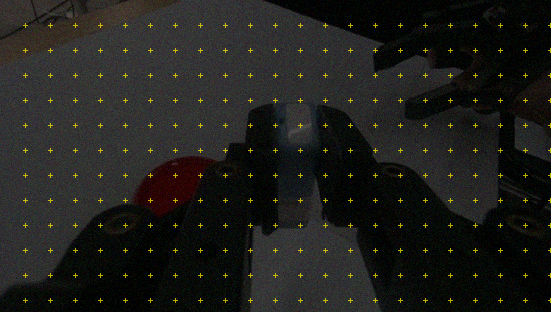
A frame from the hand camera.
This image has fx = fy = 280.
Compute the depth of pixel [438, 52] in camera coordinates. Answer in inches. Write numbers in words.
eleven inches
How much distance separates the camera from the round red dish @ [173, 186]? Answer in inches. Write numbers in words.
eight inches
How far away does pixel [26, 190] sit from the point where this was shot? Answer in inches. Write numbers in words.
eight inches
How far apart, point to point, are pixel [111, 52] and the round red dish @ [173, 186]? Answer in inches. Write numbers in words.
ten inches
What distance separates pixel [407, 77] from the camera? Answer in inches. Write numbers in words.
fifteen inches
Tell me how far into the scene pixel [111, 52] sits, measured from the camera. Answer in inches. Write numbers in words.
fourteen inches
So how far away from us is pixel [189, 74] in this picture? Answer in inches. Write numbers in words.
thirteen inches
